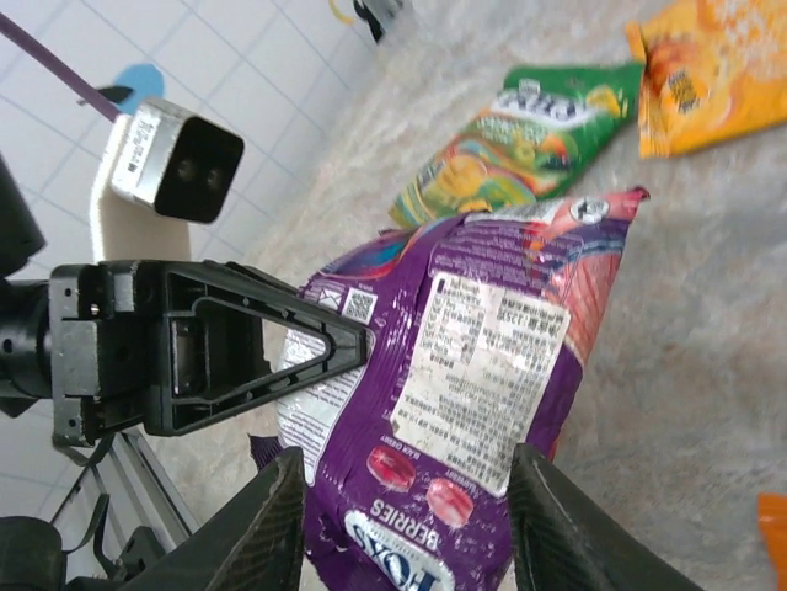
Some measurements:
- If you widened the canvas to add room next to the purple packet @ (x=482, y=307) on the side away from the orange packet @ (x=715, y=85), which edge would you extend, right or left?
- left
- Between the orange packet @ (x=715, y=85) and the green packet @ (x=520, y=153), which would min() with key set to pixel x return, the orange packet @ (x=715, y=85) or the green packet @ (x=520, y=153)?
- the green packet
- Which of the orange packet @ (x=715, y=85) or the purple packet @ (x=482, y=307) would a ball rolled straight from the camera at constant speed take longer to hit, if aimed at each in turn?
- the orange packet
- Cropping away the lower part of the picture bit by bit, which of the purple packet @ (x=482, y=307) or the orange packet @ (x=715, y=85) is the last to remain?
- the orange packet
- Does `assert z(the green packet @ (x=520, y=153)) >= z(the purple packet @ (x=482, y=307))` pass, with z the distance along the camera's optical axis?
- yes
